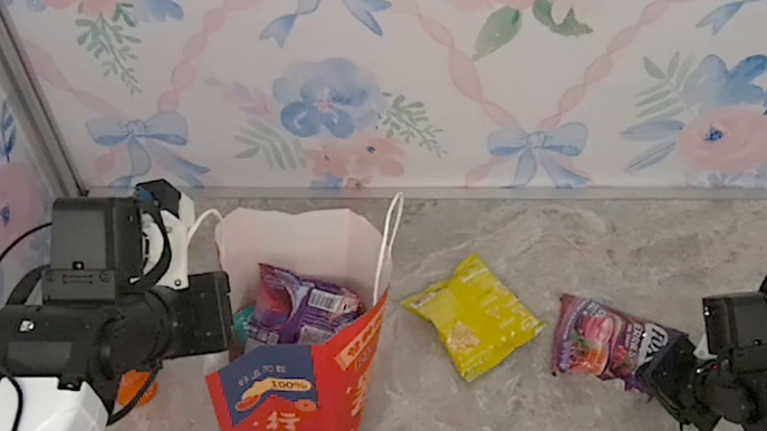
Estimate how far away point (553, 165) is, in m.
1.25
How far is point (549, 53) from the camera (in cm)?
109.1
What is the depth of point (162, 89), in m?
1.14
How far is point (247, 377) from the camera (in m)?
0.76
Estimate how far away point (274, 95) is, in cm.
114.3
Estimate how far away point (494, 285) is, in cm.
108.1
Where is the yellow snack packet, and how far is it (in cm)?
(478, 319), 106.0 cm
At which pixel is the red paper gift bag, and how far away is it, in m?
(288, 411), 0.816 m
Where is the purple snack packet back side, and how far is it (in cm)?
(289, 310), 86.9 cm
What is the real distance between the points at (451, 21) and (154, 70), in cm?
40.1
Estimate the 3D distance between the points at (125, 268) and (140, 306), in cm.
4.0
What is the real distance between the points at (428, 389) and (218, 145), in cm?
48.2
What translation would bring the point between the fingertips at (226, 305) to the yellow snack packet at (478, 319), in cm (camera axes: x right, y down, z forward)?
25.5, 2.7, 27.6
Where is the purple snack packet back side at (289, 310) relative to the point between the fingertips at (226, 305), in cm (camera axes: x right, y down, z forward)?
4.6, 0.8, 8.5
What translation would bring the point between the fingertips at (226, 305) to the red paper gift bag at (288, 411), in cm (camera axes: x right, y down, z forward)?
5.4, 10.5, 3.2
